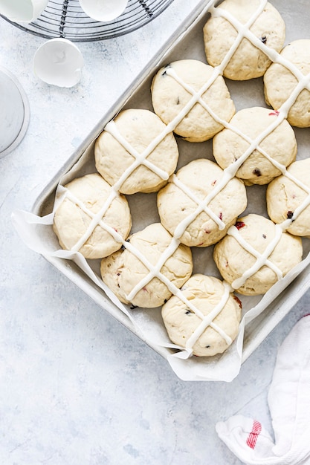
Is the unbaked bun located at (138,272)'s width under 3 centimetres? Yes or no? no
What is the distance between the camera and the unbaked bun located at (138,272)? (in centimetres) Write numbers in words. sixty-nine centimetres
